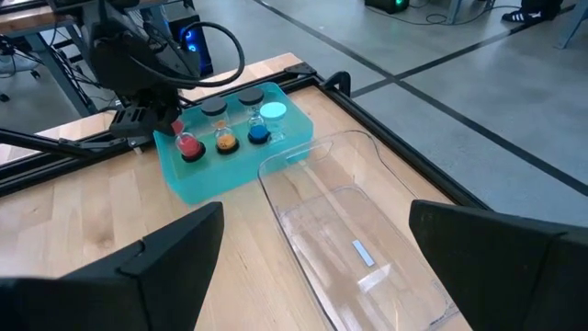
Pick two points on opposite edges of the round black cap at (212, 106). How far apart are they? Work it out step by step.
Real span ≈ 4.6 cm
Edges: (200, 106), (226, 106)
Span in the image = 226 − 200 = 26 px
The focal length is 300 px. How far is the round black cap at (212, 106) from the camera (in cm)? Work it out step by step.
Depth = focal length × real span / span in the image = 300 × 4.6 / 26 = 53.1 cm
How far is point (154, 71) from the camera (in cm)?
34.4
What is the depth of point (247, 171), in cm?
50.3
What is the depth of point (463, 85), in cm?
216.5
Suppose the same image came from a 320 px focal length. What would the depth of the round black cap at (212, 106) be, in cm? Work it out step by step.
Depth = focal length × real span / span in the image = 320 × 4.6 / 26 = 56.6 cm
